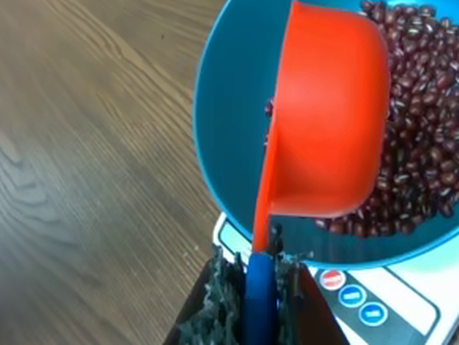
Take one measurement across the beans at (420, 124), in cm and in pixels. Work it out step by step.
Real size ≈ 11.1 cm
Edges: (399, 233), (442, 17)
Apparent size = sqrt((442 - 399)^2 + (233 - 17)^2) = 220 px
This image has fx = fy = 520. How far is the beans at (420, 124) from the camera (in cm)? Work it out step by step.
Distance = focal length * real size / apparent size = 520 * 11.1 / 220 = 26.2 cm
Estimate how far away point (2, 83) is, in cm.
59.0
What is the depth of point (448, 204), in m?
0.23
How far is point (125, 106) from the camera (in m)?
0.45
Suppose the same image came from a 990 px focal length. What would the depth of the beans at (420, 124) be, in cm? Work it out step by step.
Distance = focal length * real size / apparent size = 990 * 11.1 / 220 = 50.0 cm
